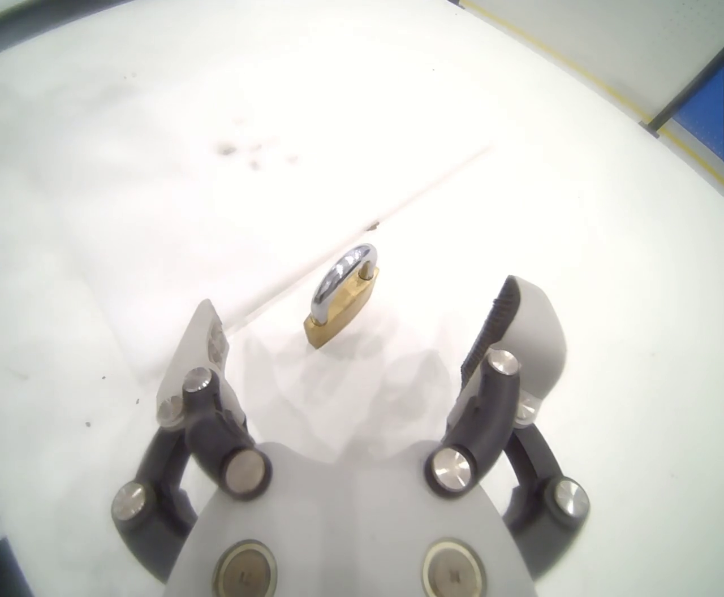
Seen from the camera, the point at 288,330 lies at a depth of 5.9 in.
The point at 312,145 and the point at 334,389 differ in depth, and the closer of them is the point at 334,389.
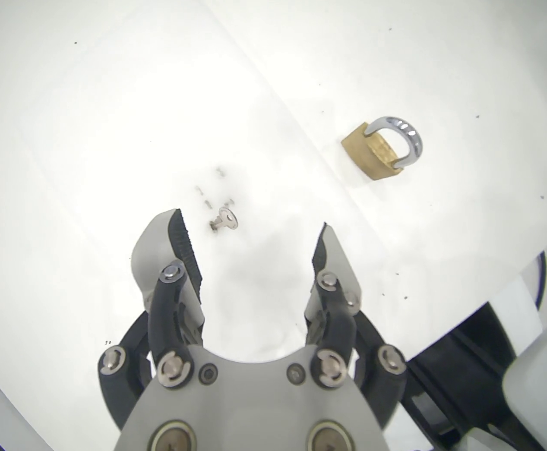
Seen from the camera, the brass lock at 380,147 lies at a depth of 6.0 in.
